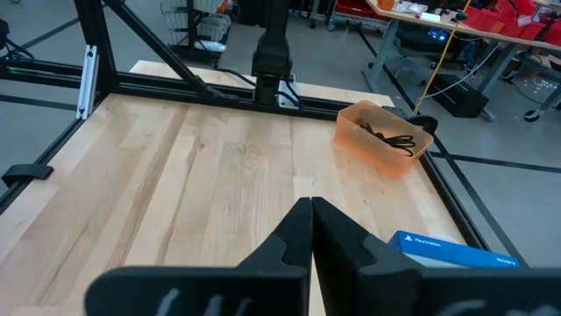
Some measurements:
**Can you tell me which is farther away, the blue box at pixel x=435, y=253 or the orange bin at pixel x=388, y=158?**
Farther: the orange bin

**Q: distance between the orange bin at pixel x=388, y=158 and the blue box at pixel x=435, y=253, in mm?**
235 mm

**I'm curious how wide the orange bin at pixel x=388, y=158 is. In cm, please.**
Best guess: 18.5 cm.

